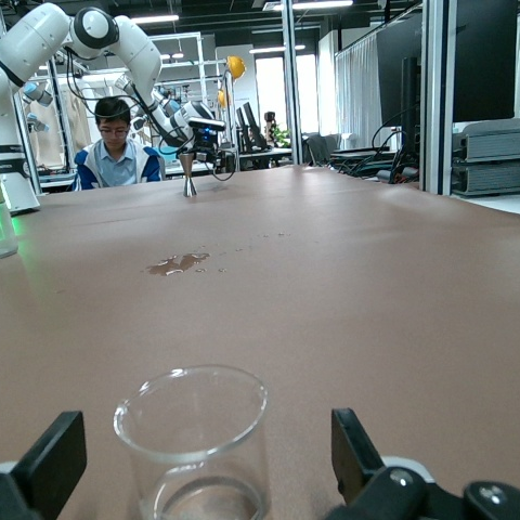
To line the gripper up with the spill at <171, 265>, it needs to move 2.6 in left.
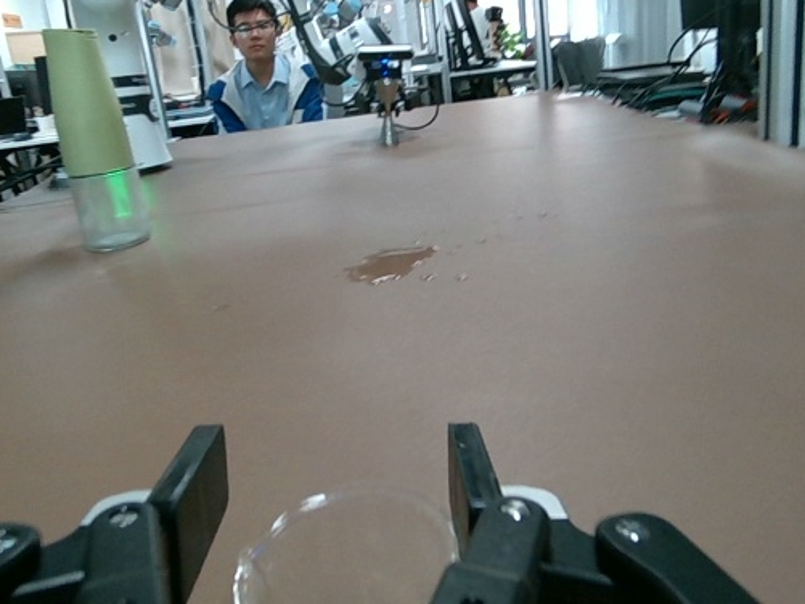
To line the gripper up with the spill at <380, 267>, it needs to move 0.6 in right.
